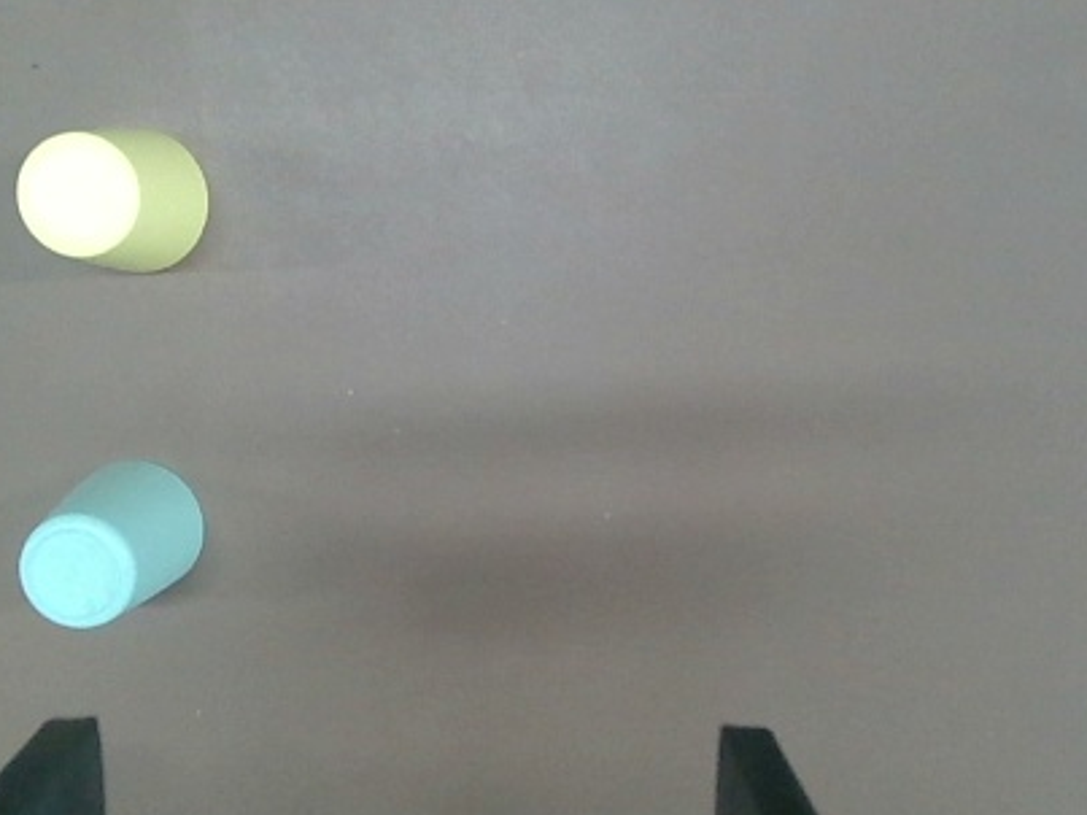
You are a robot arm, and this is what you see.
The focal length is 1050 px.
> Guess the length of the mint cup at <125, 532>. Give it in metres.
~0.096 m
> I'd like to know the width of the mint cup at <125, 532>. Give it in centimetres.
~6.5 cm
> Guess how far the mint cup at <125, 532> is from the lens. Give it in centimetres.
~49.8 cm
